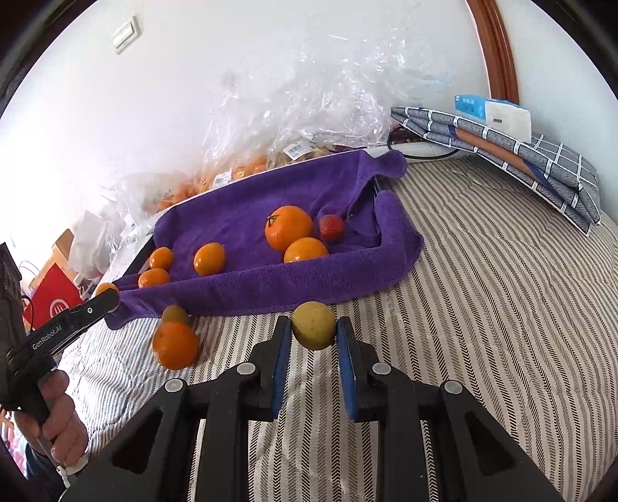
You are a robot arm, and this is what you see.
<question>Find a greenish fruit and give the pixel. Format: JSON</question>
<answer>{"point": [175, 314]}</answer>
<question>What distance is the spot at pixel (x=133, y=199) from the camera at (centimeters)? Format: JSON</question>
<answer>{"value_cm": 34}</answer>
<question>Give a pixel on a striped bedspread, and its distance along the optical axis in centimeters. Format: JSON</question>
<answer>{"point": [483, 290], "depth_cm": 14}</answer>
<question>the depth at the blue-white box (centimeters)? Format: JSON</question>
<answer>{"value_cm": 21}</answer>
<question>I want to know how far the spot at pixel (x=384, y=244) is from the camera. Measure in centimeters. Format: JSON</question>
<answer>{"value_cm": 16}</answer>
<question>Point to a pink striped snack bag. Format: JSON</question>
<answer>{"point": null}</answer>
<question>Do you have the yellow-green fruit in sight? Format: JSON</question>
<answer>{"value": true}</answer>
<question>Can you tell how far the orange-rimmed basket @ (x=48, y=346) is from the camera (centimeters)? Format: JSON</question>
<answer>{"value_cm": null}</answer>
